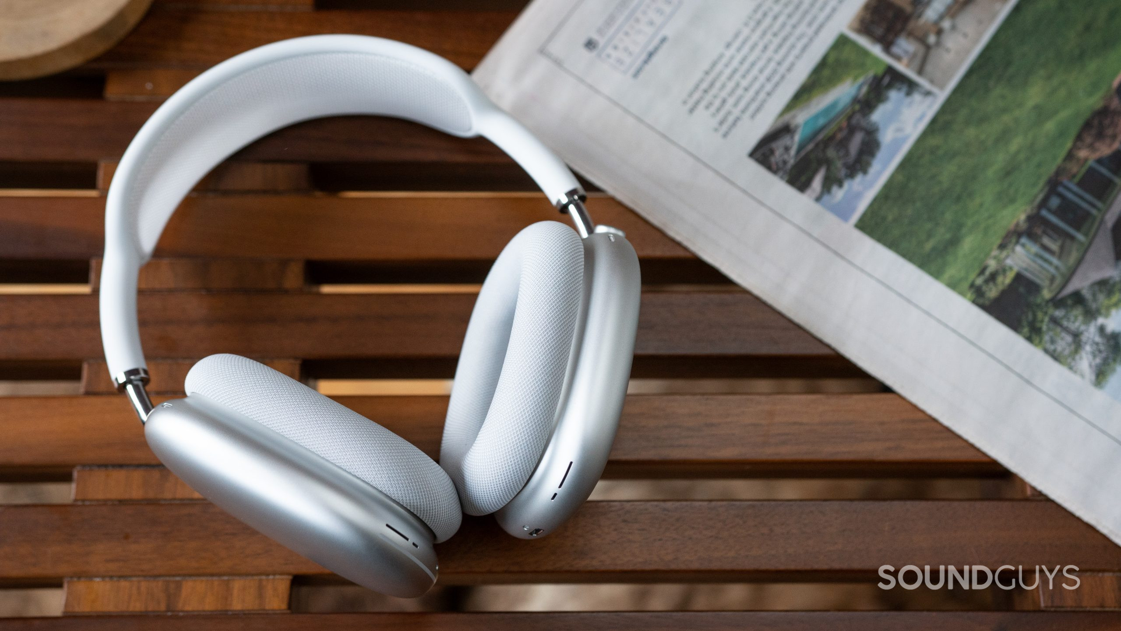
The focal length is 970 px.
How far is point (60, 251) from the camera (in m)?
0.386
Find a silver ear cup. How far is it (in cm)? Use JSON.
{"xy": [584, 392], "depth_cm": 28.7}
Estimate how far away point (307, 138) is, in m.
0.402
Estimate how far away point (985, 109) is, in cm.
40.9
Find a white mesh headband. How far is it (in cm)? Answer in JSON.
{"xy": [268, 109], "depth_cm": 37.8}
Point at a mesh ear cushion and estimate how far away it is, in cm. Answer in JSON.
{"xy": [513, 367], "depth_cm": 28.8}
